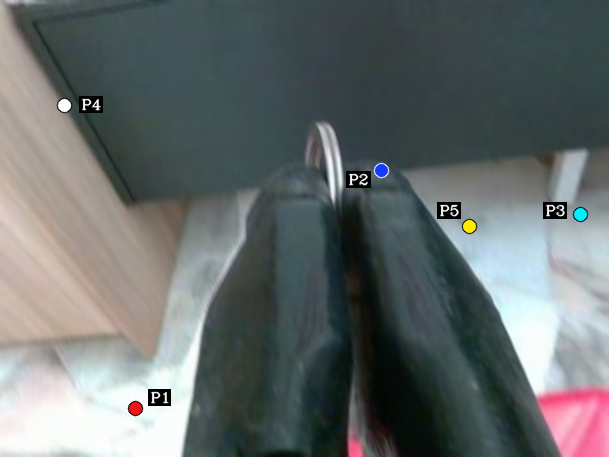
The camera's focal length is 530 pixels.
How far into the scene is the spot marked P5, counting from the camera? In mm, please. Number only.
1002
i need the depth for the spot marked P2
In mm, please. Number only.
83
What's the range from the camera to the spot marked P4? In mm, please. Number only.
731
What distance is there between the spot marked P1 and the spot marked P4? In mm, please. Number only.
496
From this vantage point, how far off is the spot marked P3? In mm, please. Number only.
970
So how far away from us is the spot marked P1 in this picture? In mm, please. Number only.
881
